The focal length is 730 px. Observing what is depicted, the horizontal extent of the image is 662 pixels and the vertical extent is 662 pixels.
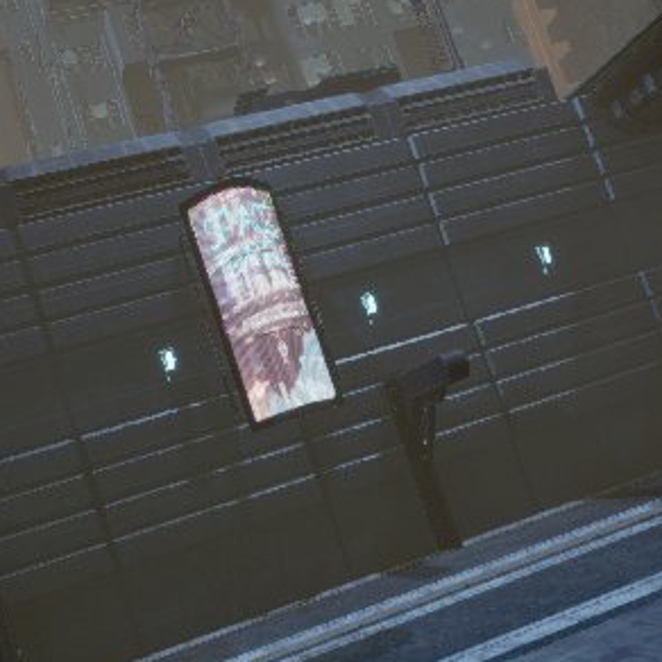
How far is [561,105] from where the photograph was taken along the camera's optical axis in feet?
84.3

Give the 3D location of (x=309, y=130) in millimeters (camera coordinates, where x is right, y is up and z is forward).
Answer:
(-856, 5844, 22979)

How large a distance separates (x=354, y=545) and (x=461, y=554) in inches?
112

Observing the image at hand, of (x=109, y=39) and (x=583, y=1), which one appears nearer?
(x=109, y=39)

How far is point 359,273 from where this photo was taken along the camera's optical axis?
22.1 metres

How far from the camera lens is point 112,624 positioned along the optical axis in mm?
17160

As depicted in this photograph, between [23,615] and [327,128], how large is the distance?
16.5 meters

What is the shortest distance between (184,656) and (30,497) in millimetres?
5584

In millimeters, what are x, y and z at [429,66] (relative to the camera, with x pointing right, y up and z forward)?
(5159, 14773, 45736)

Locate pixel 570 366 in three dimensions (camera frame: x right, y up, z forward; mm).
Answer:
(6947, -1265, 23266)

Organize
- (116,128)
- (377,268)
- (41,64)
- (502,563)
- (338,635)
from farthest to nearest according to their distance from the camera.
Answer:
(41,64) > (116,128) > (377,268) > (502,563) > (338,635)

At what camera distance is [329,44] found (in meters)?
41.1

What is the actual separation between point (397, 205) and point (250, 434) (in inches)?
328

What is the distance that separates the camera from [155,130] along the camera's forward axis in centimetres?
3840

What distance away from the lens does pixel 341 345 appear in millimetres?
21289

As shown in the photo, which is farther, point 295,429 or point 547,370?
point 547,370

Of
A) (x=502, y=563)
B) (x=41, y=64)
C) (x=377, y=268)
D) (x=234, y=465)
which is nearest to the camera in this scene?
(x=502, y=563)

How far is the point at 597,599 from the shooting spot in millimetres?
11888

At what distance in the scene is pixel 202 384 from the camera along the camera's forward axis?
64.5ft

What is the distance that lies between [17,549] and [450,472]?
12170 mm

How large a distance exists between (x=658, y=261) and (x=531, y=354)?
5.81 meters

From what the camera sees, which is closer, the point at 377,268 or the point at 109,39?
the point at 377,268

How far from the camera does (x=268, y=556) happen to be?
62.2ft
